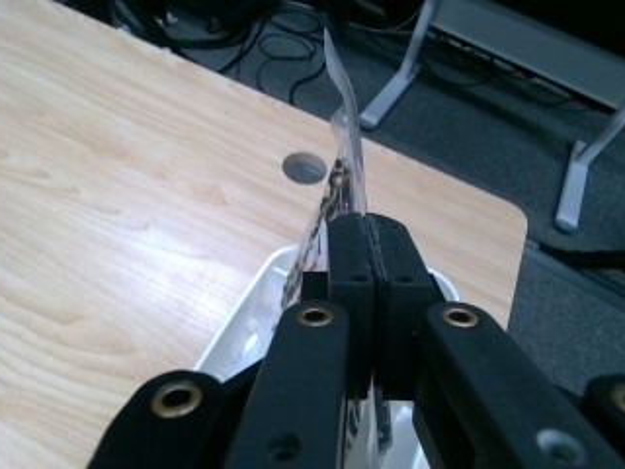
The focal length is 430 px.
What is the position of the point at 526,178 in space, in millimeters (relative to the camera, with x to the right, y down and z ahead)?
(720, -188, 1402)

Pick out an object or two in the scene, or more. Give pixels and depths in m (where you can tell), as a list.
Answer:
- tray (249, 333): 0.336 m
- thin packet (342, 165)

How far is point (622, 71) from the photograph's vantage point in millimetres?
1243

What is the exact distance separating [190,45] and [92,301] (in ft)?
4.646

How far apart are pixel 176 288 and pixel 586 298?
3.857ft

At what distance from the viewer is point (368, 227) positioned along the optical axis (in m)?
0.112

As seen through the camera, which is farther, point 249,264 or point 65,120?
point 65,120

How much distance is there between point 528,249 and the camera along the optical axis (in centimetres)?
120.9

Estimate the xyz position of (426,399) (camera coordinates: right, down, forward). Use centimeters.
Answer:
(2.1, 3.0, 7.5)

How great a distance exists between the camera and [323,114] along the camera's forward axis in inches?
56.55

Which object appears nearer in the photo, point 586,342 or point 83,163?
point 83,163

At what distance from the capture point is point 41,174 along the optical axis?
0.414 m

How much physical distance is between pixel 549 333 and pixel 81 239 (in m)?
1.092

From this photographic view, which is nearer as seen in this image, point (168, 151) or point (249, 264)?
point (249, 264)

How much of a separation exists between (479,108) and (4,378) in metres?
1.640

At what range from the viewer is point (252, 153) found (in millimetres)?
467

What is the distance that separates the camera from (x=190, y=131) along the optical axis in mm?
472

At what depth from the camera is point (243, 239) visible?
0.402m
